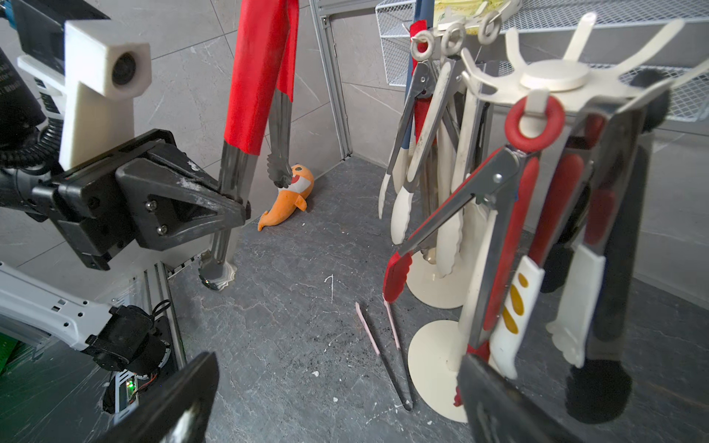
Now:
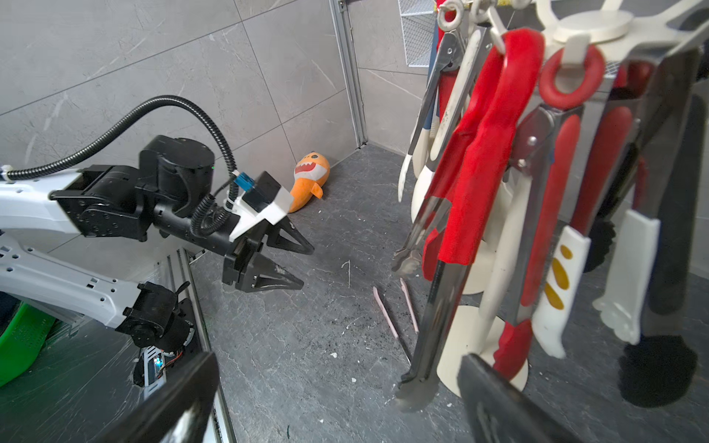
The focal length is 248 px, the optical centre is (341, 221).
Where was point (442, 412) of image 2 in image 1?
[422, 431]
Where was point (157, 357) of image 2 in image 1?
[130, 380]
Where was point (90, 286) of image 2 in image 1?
[56, 308]
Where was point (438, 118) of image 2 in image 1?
[414, 140]
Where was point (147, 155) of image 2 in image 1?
moved
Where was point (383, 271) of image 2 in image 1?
[366, 285]
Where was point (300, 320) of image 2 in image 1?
[282, 337]
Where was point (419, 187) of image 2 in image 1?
[398, 205]
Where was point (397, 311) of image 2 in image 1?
[379, 327]
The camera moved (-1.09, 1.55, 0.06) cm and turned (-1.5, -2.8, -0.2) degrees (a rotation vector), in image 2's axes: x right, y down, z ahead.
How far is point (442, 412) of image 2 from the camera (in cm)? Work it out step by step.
Match in image 1: (422, 431)
Lens distortion: small, but non-square pixels can throw off triangulation
Estimated depth ≈ 35.3 cm
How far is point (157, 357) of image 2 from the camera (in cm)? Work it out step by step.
Match in image 1: (130, 380)
Lens distortion: small, but non-square pixels can throw off triangulation
Estimated depth ≈ 51.7 cm
